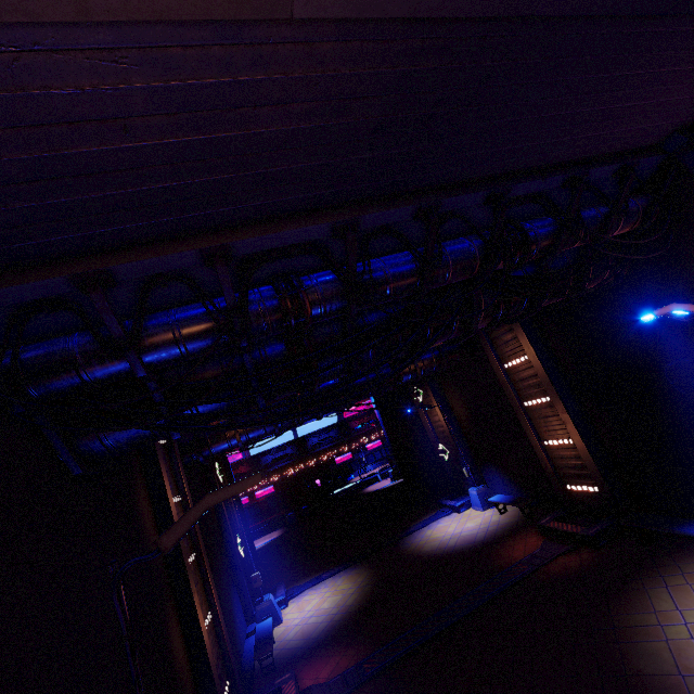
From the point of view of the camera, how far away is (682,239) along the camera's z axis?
334 inches

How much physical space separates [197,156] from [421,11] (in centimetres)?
245

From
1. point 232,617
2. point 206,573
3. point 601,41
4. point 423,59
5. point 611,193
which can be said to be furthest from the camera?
point 232,617

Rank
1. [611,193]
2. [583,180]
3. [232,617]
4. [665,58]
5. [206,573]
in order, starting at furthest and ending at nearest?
[232,617]
[206,573]
[611,193]
[583,180]
[665,58]

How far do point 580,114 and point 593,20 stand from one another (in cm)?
177

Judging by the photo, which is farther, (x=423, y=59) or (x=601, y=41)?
(x=601, y=41)

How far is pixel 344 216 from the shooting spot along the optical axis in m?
5.23

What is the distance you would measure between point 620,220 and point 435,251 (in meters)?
5.19

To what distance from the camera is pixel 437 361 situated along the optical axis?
667 inches

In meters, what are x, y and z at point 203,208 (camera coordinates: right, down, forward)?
(-1.76, -1.69, 4.25)

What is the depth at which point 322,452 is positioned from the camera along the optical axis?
163 feet

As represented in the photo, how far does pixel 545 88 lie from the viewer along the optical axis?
15.0 ft

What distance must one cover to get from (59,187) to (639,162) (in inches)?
393

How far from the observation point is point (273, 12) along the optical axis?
8.61 feet

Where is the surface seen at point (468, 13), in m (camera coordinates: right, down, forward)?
(1.12, -3.07, 3.20)

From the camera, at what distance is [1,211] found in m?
3.33

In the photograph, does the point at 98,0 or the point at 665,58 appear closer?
the point at 98,0

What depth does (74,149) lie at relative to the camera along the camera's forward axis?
120 inches

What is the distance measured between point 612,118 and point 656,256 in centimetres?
512

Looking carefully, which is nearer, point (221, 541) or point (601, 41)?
point (601, 41)

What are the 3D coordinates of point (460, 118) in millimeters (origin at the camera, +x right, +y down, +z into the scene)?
(1463, -2947, 4480)

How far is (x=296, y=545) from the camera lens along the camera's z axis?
2580 cm

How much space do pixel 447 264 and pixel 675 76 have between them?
4.29m
